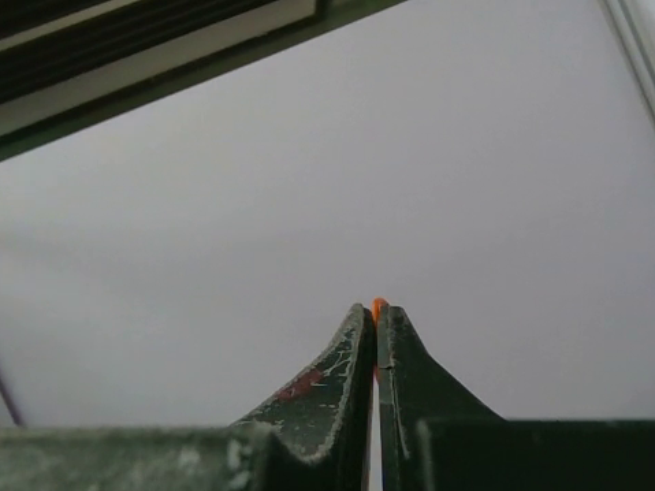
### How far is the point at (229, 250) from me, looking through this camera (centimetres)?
About 80.8 centimetres.

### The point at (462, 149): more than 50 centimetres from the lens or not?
Yep.

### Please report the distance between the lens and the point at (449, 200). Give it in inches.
About 32.0 inches.

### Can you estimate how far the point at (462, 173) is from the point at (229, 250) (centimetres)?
About 33.7 centimetres.

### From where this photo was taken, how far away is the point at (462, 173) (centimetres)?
About 81.2 centimetres.

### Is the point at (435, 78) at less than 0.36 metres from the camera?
Nope.

